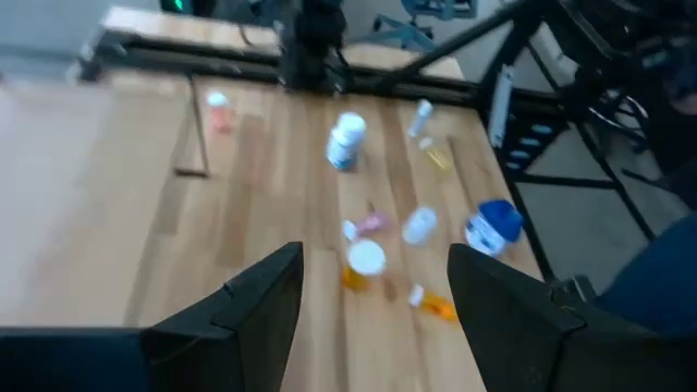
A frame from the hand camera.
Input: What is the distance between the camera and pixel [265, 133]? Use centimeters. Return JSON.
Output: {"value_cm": 60.5}
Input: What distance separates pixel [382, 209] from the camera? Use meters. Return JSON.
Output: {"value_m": 0.563}
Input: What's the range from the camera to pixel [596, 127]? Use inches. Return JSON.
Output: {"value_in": 93.3}
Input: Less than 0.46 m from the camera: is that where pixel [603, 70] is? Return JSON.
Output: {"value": false}
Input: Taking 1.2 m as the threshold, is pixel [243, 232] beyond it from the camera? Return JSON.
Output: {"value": false}
